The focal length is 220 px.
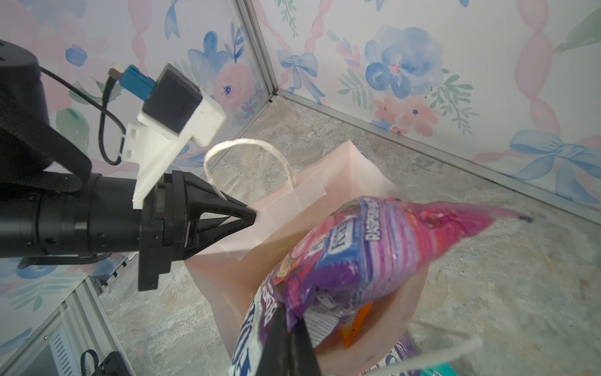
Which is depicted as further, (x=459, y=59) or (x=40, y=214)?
(x=459, y=59)

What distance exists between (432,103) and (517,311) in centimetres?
36.2

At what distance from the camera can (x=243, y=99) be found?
0.701 metres

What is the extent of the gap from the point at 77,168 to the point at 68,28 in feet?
1.308

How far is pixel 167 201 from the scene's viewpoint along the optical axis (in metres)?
0.166

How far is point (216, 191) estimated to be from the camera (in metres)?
0.209

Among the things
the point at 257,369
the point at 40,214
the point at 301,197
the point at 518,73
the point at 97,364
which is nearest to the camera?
the point at 257,369

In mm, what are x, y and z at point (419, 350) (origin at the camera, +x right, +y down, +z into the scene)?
(187, 242, 359)

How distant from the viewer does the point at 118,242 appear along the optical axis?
0.161 meters

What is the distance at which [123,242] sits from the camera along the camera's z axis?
0.532ft

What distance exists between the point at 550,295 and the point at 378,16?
511mm

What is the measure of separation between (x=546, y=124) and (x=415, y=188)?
20.7 centimetres

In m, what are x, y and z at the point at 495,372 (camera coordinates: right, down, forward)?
(0.282, 0.251, 0.333)

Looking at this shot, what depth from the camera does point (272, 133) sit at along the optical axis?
640mm

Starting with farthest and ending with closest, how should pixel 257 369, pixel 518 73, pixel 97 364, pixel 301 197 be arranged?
1. pixel 97 364
2. pixel 518 73
3. pixel 301 197
4. pixel 257 369

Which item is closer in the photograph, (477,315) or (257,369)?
(257,369)

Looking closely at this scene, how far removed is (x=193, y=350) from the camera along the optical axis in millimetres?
417

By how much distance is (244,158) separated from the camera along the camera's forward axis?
61.7 centimetres

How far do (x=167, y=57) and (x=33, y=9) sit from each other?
0.200 m

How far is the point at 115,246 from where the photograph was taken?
0.529ft

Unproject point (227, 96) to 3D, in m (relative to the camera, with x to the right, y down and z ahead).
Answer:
(-0.219, -0.252, 0.652)

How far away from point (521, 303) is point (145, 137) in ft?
1.784

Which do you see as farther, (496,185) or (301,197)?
(496,185)
